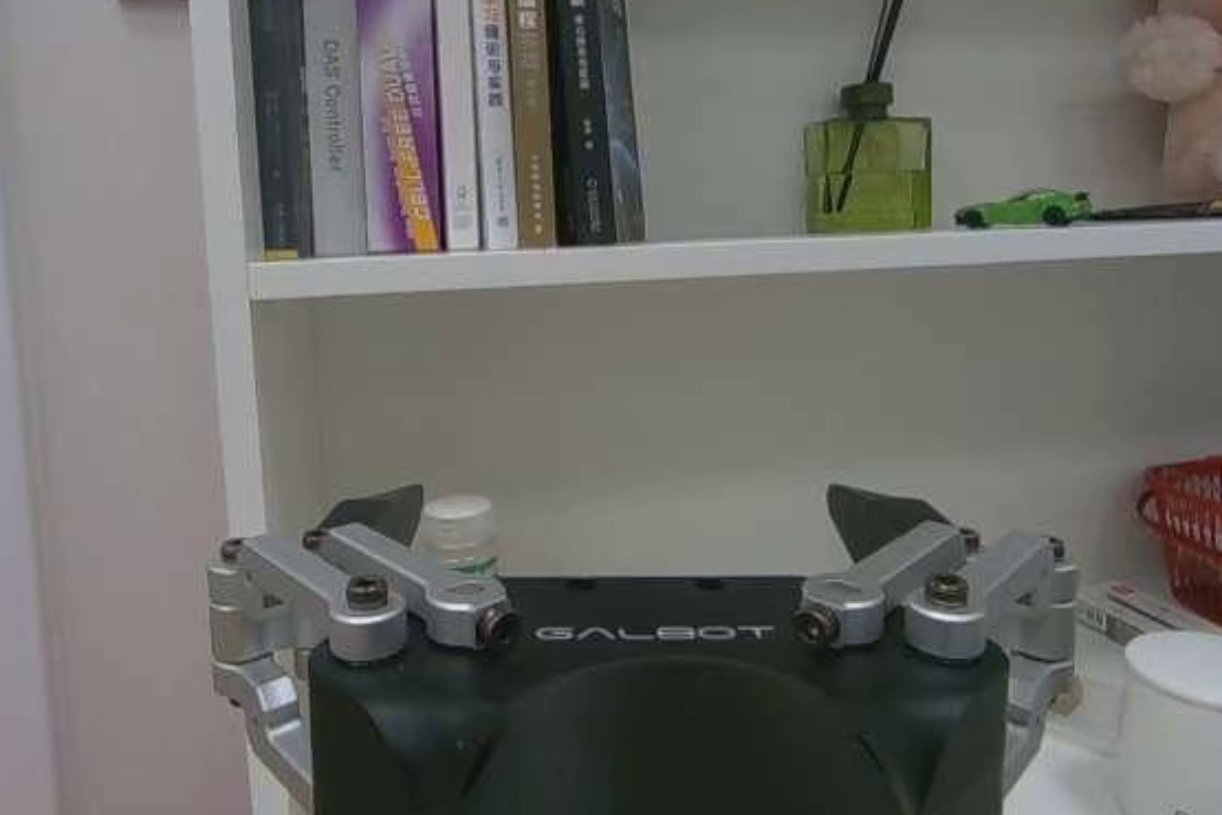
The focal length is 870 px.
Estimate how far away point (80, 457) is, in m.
0.64
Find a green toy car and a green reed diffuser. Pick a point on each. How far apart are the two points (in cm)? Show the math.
Green toy car: pixel (1055, 208), depth ~ 51.4 cm
Green reed diffuser: pixel (866, 157), depth ~ 68.8 cm
Gap in the image plane ~ 8.2 cm
Depth gap = 68.8 - 51.4 = 17.4 cm
Total distance = sqrt(gap in the image plane**2 + depth gap**2) = sqrt(8.2**2 + 17.4**2) = 19.2 cm
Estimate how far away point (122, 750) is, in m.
0.67
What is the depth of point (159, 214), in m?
0.64
